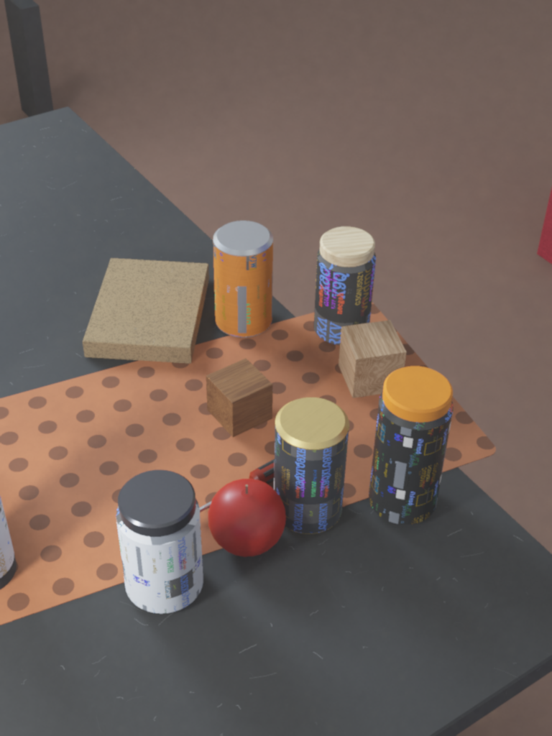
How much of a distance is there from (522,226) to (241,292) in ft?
6.022

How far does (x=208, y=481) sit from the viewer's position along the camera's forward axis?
1026 mm

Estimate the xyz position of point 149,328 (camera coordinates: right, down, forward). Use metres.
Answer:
(-0.143, -0.044, 1.166)

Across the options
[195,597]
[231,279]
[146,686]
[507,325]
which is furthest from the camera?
[507,325]

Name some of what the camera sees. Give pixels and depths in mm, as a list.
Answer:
- box (147, 311): 1189 mm

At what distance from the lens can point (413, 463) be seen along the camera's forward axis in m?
0.925

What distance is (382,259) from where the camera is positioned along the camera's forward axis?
2.682 meters

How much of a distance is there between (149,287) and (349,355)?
27.0 centimetres

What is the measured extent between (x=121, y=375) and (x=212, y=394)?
0.415 ft

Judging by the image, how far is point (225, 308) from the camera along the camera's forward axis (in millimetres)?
1169

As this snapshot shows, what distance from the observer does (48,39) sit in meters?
3.657

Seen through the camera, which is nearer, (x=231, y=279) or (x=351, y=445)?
(x=351, y=445)

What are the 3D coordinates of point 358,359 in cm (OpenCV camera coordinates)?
(8.6, -0.9, 108.4)

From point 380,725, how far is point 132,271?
63.4 centimetres

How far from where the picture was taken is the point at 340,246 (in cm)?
111.5

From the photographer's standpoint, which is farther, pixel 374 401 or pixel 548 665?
pixel 374 401

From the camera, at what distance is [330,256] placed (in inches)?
43.69

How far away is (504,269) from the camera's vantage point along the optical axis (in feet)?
8.725
